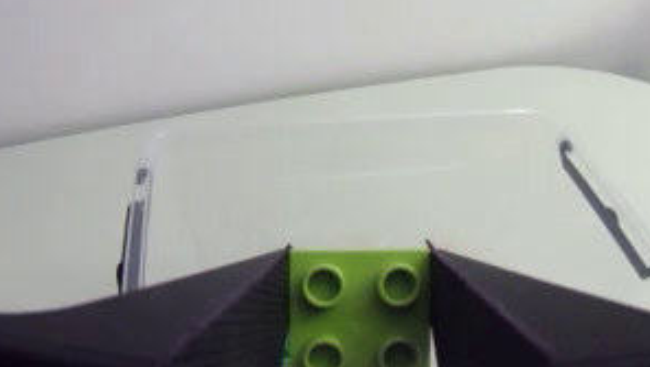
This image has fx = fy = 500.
**Question:** Work out whether the spot at (27,183) or the lime duplo brick at (361,319) is the more distant one.
**Answer:** the spot at (27,183)

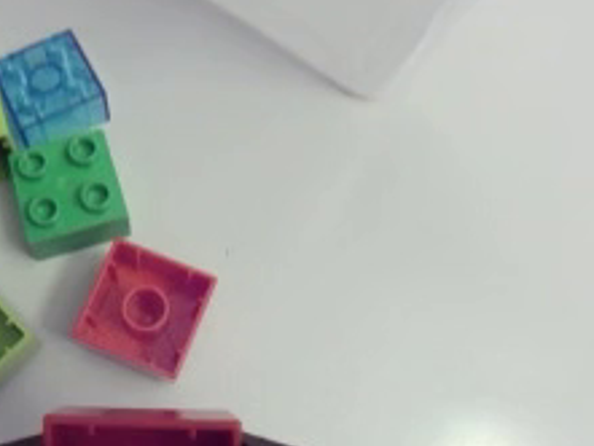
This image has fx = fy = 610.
**Question:** Work out whether the spot at (404,315) or the spot at (133,294) is the more distant one.
**Answer:** the spot at (404,315)

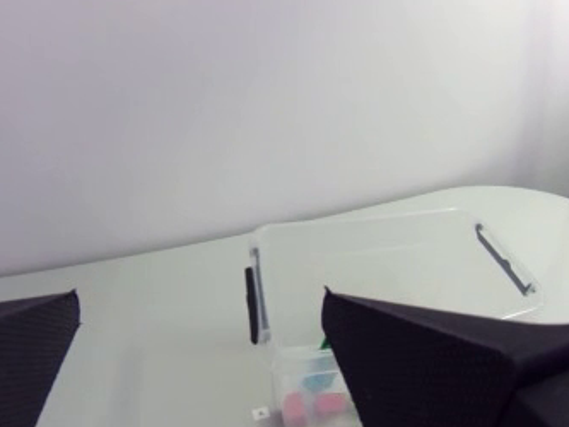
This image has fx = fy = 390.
**Question:** Work out whether the spot at (62,31) or the spot at (363,354) is the more distant one.
**Answer:** the spot at (62,31)

